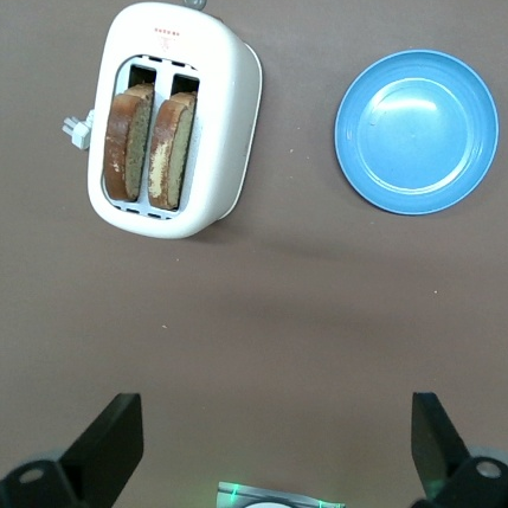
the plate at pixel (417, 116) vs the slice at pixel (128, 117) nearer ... the slice
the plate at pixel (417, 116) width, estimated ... 19.7 centimetres
